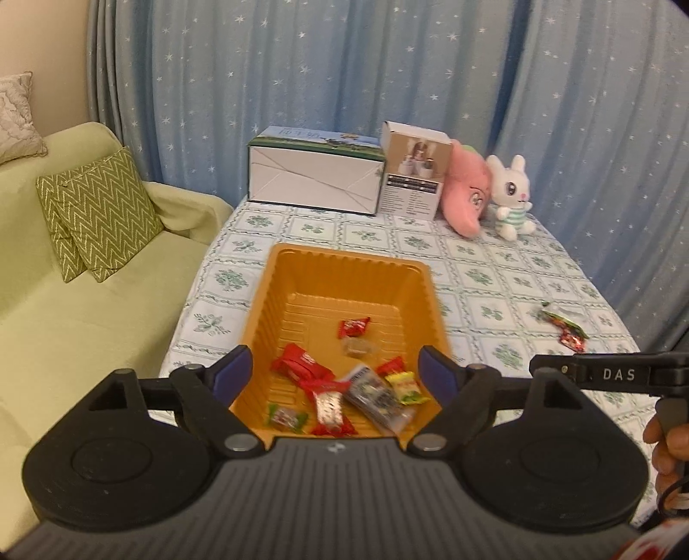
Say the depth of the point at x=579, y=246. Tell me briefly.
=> Somewhere near 0.877 m.
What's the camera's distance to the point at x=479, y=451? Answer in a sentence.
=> I'd estimate 0.053 m.
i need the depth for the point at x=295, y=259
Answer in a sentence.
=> The camera is 0.431 m from the point at x=295, y=259.
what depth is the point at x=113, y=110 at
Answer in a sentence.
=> That's 0.991 m.
